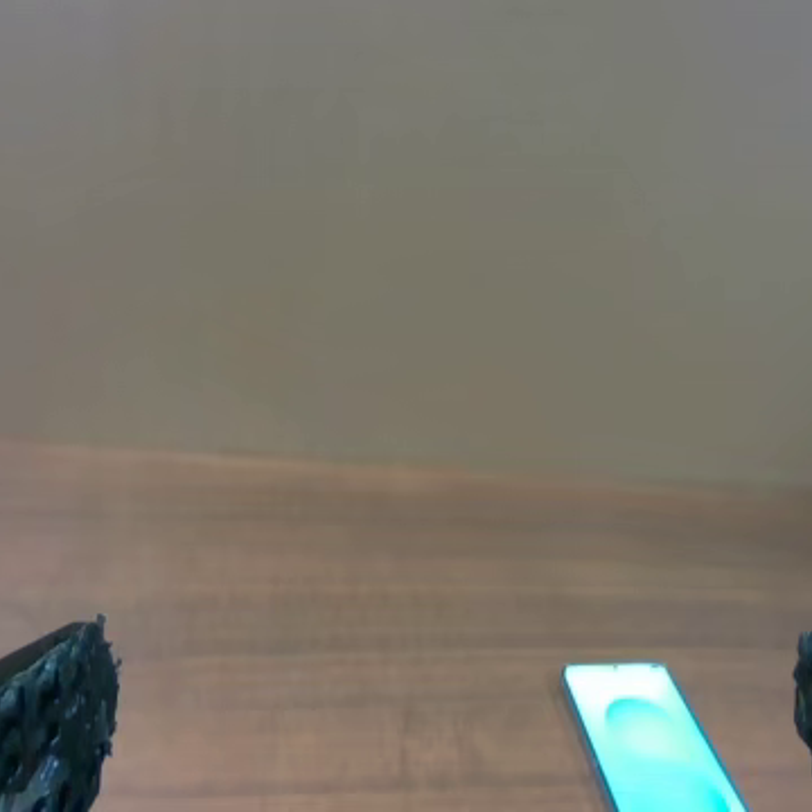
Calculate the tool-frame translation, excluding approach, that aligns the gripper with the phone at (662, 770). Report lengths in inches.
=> Right 3.9 in, then down 10.4 in
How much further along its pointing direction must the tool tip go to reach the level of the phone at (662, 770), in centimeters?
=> 18.7 cm
